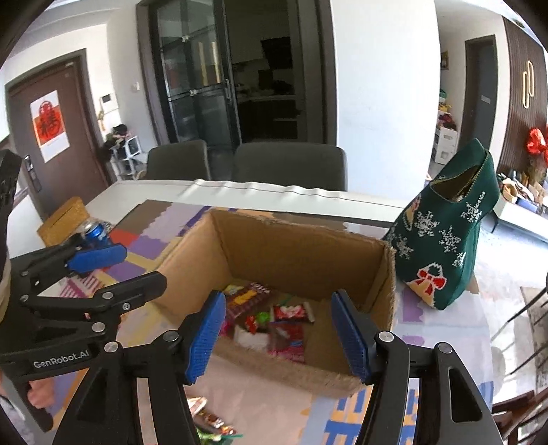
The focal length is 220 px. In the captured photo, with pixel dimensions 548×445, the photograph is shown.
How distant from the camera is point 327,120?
3.778 ft

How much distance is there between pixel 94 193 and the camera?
1.745 meters

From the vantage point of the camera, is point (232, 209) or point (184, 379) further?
point (232, 209)

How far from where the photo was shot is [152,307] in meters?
0.334

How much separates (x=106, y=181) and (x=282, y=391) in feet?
8.462

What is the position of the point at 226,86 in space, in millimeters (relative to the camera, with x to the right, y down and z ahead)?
(-341, -975, 1309)

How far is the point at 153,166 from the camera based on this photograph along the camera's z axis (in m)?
0.905

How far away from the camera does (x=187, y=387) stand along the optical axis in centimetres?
22.1

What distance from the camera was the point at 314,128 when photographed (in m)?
1.436

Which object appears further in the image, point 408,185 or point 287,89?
point 287,89

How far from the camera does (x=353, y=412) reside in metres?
0.179

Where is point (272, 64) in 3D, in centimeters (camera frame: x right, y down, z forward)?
(-4.1, -250.9, 278.6)

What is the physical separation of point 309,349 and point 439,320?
0.737ft

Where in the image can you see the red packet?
(289, 339)

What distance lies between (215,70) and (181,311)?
1645 mm

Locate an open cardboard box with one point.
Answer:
(381, 292)

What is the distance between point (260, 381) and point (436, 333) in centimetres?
27.9

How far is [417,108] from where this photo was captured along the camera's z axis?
895mm

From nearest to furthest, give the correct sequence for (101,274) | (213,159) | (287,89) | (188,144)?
(101,274) < (188,144) < (213,159) < (287,89)
